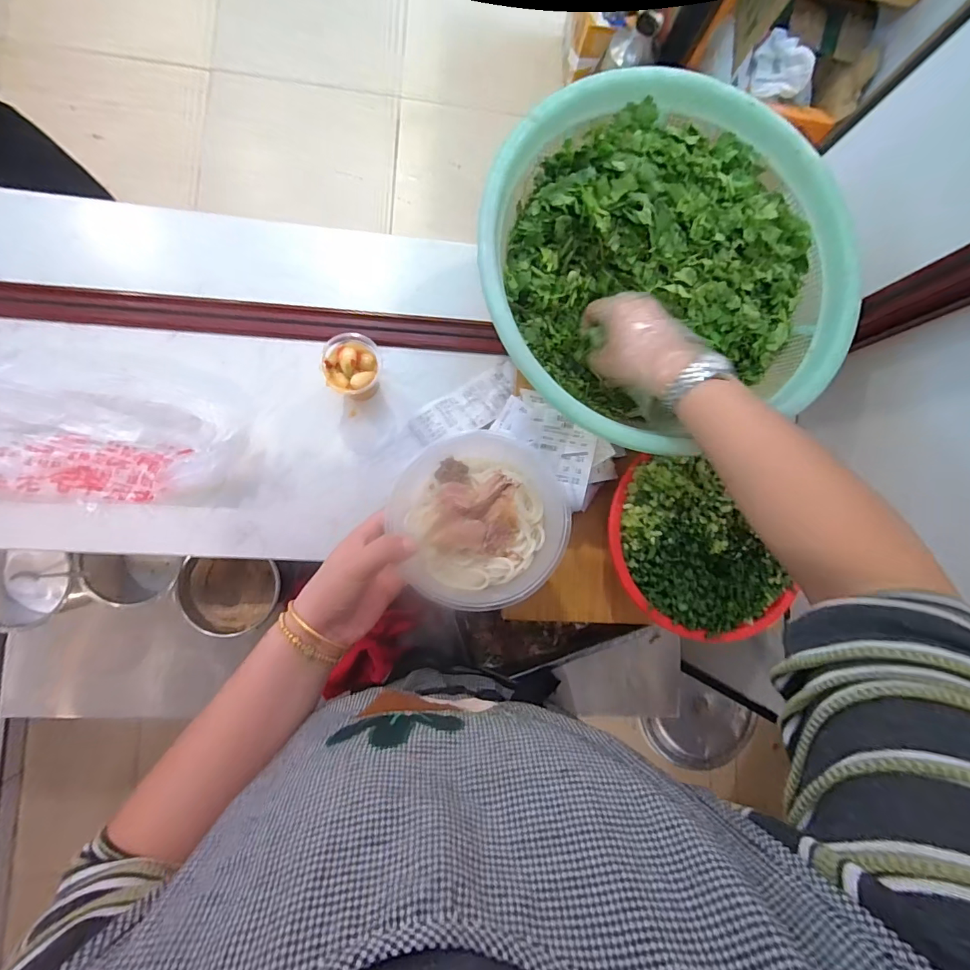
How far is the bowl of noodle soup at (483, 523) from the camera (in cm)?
40.8
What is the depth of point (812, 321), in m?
0.404
